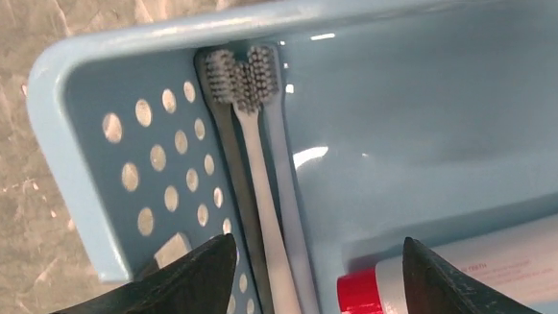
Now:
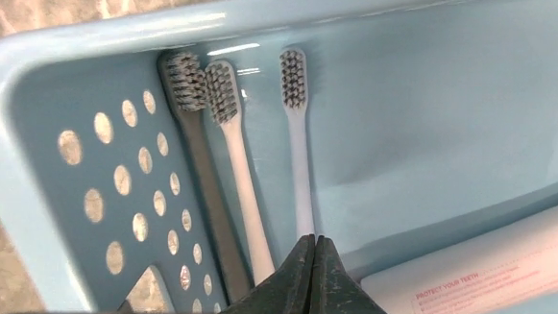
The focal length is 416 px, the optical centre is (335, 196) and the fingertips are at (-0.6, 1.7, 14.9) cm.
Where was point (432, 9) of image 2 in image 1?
[502, 2]
